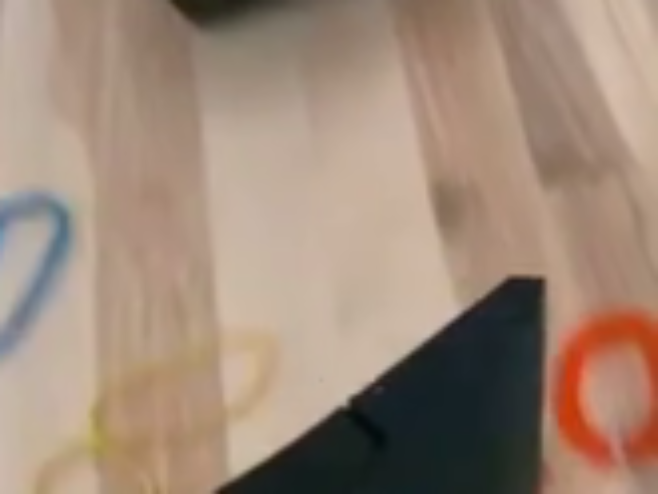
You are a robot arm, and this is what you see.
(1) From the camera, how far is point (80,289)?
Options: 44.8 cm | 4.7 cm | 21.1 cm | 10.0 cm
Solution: 44.8 cm
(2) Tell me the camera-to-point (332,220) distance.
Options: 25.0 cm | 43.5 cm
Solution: 43.5 cm
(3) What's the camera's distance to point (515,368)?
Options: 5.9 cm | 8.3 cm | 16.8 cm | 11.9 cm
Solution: 8.3 cm
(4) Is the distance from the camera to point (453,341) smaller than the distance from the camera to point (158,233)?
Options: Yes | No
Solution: Yes
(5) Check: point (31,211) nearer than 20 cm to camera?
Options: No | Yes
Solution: No
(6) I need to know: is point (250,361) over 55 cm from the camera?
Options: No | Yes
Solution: No
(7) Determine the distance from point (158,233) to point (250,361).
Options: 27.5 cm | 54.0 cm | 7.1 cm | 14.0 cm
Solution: 7.1 cm
